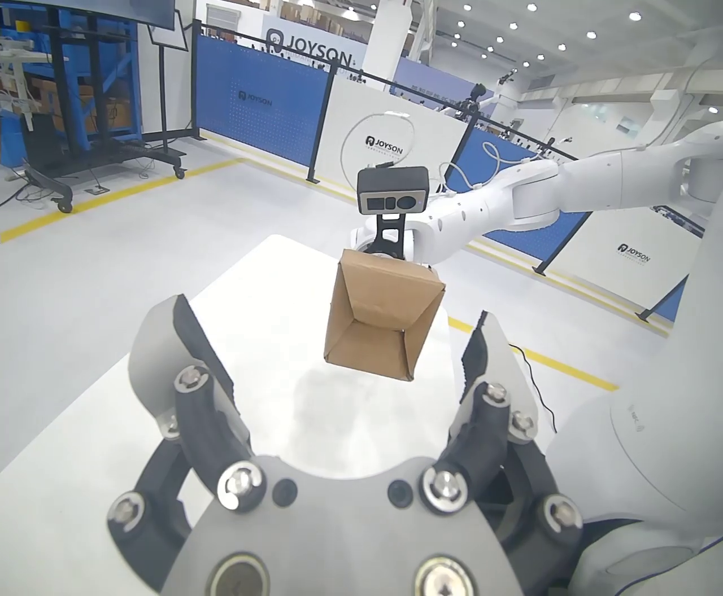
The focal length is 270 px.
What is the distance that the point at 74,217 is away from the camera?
5.001ft

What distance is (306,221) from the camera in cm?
236.1

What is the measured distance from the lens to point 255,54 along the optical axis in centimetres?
258.4

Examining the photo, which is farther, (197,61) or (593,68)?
(593,68)

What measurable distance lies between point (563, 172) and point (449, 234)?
0.221 metres

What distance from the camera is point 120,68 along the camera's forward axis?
2.009m

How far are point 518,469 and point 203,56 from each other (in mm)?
4052

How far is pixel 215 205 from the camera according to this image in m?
2.103

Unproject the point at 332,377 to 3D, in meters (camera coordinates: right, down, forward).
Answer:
(-0.024, 0.142, 0.518)

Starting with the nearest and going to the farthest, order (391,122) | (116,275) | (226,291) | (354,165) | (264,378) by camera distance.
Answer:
(264,378) < (226,291) < (116,275) < (391,122) < (354,165)

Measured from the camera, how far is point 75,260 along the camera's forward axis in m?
1.285

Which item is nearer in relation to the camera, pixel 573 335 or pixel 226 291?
pixel 226 291

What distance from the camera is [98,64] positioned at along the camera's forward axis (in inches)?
61.71

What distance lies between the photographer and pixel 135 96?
2272 mm

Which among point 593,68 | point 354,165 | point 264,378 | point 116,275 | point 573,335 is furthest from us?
point 593,68

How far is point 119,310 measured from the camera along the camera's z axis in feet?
3.804

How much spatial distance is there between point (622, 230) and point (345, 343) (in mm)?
3852

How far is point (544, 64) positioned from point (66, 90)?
22.977 feet

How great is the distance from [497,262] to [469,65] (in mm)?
4673

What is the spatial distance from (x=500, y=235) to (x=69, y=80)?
3.915 m

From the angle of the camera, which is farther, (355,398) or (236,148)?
(236,148)

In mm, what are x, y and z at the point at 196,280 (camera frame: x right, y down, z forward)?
(-801, -120, 1437)

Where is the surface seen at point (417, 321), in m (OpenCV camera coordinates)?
(0.052, 0.014, 0.195)
